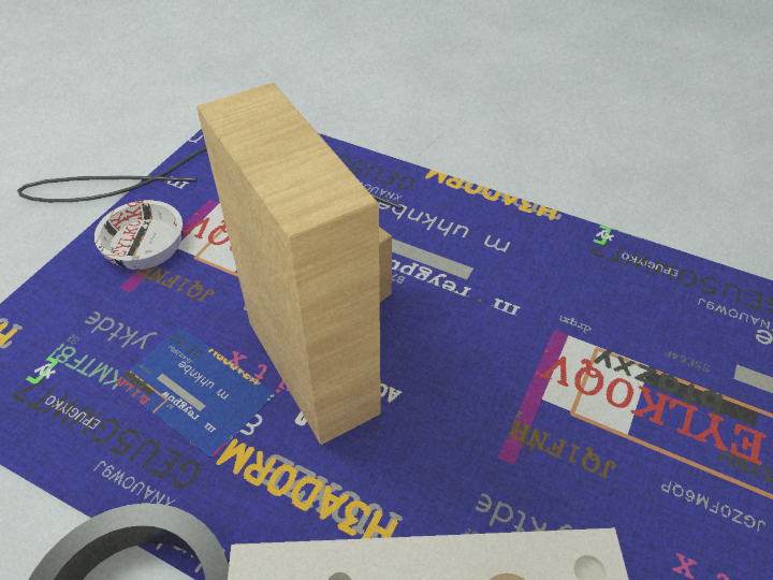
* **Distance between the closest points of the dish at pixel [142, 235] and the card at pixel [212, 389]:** 59 mm
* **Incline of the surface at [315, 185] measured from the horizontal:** 0 degrees
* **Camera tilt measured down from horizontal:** 49 degrees
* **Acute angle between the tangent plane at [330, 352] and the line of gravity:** 0 degrees
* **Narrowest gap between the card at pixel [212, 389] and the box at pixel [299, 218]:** 9 mm
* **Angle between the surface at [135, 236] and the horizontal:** 0 degrees
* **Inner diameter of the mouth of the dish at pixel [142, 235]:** 54 mm
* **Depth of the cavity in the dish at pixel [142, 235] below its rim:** 13 mm
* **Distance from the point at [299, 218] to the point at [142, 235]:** 272 mm
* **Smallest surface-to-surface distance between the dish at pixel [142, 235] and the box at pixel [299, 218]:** 84 mm
